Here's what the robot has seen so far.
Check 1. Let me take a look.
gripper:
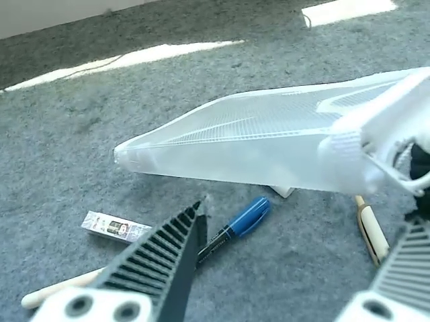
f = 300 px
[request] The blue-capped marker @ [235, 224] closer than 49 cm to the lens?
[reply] Yes
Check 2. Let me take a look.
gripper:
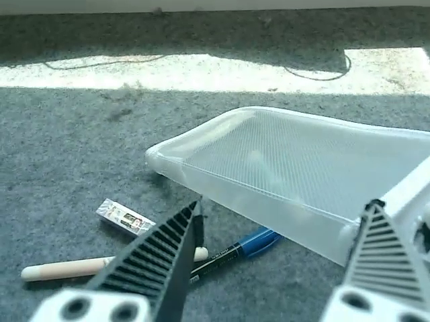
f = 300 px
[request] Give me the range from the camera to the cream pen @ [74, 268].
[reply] ~24.3 cm
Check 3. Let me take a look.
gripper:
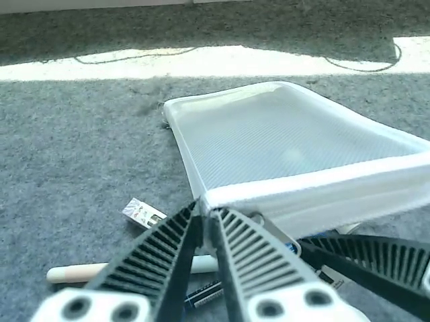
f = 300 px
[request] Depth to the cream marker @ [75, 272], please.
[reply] ~23.0 cm
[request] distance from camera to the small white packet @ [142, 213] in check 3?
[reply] ~25.0 cm
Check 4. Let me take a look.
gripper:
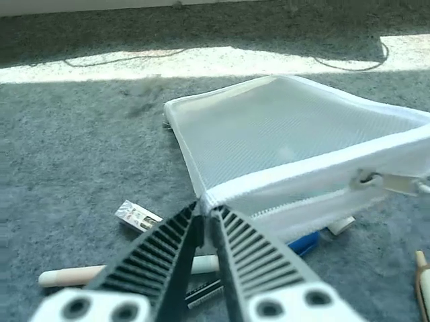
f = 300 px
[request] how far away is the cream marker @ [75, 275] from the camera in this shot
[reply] ~22.9 cm
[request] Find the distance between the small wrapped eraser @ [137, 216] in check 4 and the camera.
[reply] ~25.0 cm
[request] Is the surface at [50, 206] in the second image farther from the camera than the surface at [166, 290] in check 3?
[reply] Yes
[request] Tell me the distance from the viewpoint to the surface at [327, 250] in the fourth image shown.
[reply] ~24.0 cm
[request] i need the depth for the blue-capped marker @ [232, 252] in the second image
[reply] ~25.4 cm
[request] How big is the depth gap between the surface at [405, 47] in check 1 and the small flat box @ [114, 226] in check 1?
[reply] ~9.9 cm
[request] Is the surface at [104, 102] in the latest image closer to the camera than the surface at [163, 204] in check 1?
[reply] No
